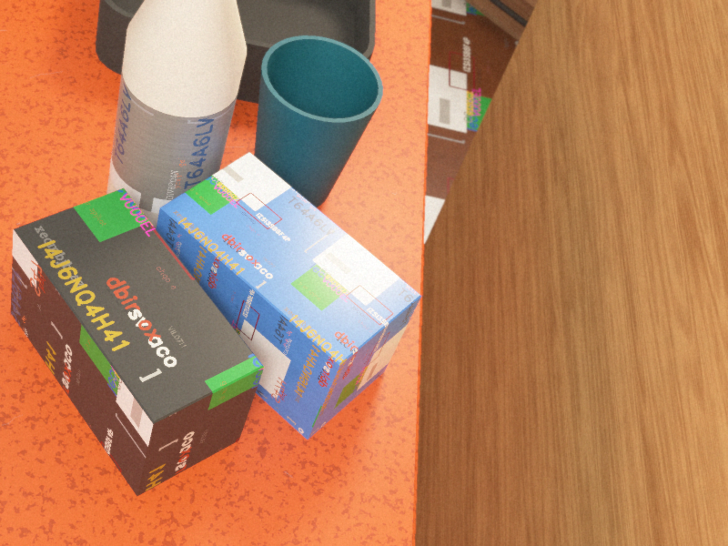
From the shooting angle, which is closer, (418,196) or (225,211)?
(225,211)

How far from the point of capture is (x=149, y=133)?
0.575m

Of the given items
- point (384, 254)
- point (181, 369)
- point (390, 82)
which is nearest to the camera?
point (181, 369)

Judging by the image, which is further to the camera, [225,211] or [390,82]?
[390,82]

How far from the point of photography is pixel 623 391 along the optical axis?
639 millimetres

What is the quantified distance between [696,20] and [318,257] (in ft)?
0.860

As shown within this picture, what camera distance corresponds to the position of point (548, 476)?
28.64 inches

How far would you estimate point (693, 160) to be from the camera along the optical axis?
0.611 metres

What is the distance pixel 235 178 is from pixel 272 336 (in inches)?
3.59

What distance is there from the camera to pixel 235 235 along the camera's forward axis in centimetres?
57.9

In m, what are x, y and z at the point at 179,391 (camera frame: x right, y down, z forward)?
(-0.084, 0.054, 0.516)

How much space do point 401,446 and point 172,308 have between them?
0.154 metres

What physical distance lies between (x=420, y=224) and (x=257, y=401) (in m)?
0.179

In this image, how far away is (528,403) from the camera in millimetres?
796

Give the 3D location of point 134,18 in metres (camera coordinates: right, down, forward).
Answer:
(-0.113, -0.125, 0.554)

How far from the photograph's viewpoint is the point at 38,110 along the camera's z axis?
698 mm

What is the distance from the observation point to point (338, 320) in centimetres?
56.2

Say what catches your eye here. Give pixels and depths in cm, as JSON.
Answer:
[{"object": "box", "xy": [289, 288], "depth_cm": 56.7}]
